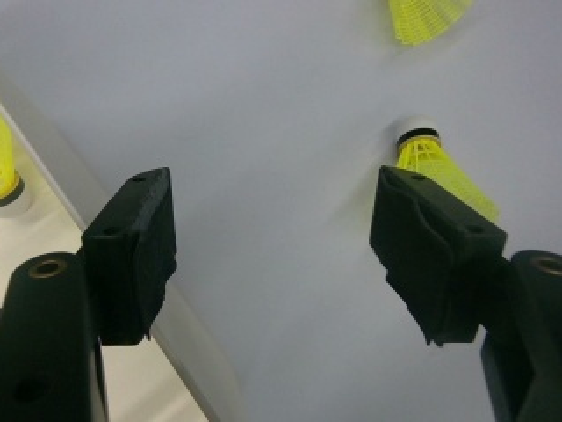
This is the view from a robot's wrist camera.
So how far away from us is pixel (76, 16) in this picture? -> Maybe 268 millimeters.
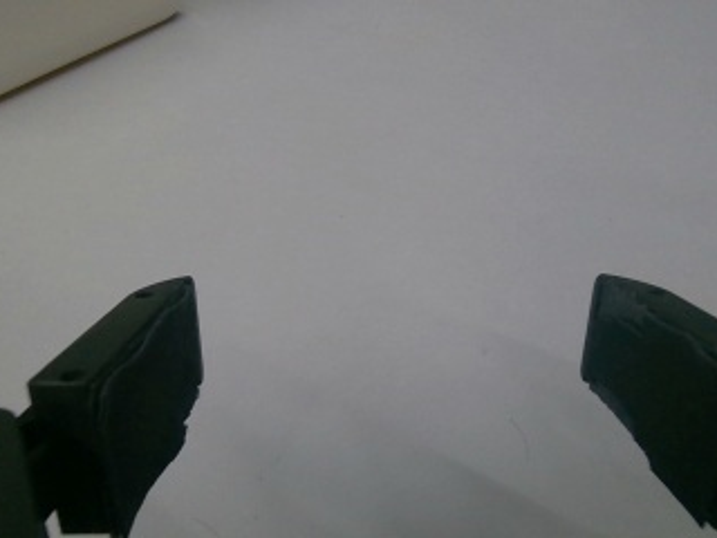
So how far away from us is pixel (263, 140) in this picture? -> Maybe 252 millimeters.
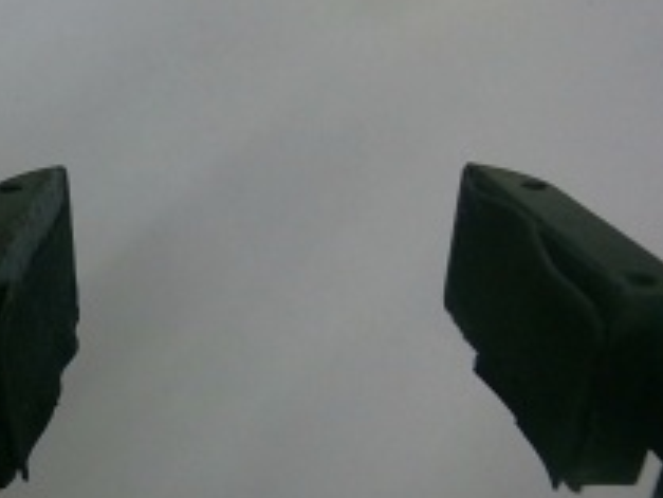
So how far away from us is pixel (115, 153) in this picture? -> Maybe 218 millimeters.
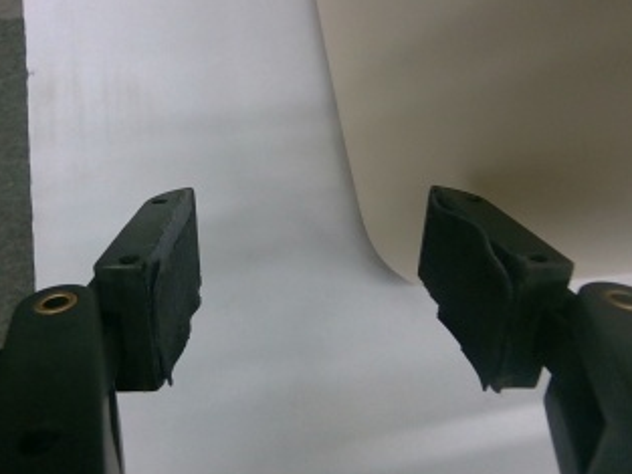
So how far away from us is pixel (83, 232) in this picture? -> Maybe 166 millimeters.
